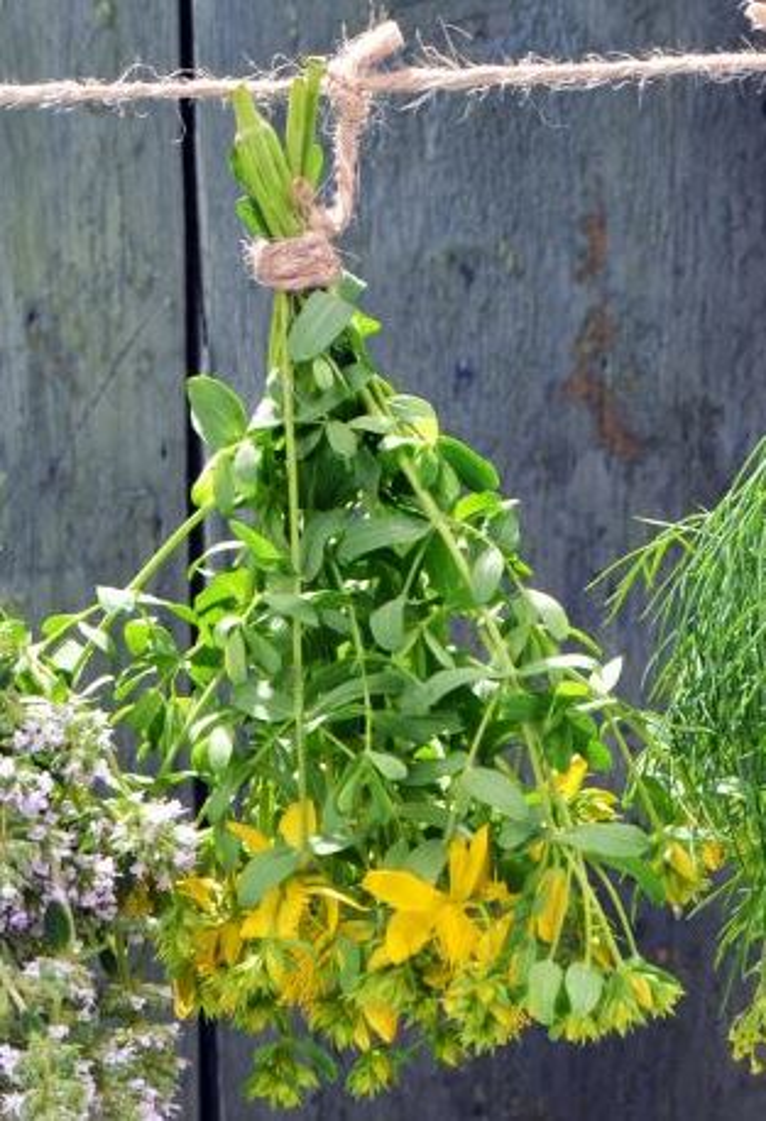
The width across the hanging plant bundle located at column 375, row 718 works out to 10 centimetres.
The distance separating the hanging plant bundle located at column 375, row 718 and the green stem located at column 294, row 527 is roughly 4 centimetres.
The longest side of the hanging plant bundle located at column 375, row 718 is approximately 21 centimetres.
The span of the yellow flower cluster located at column 405, row 953 along its longest direction is 10 centimetres.
The span of the twine knot located at column 346, row 167 along its longest direction is 6 centimetres.
The picture puts the hanging plant bundle located at column 375, row 718 at a depth of 85 centimetres.
As the crow flies, the yellow flower cluster located at column 405, row 953 to the twine knot located at column 346, row 167 is 17 centimetres.
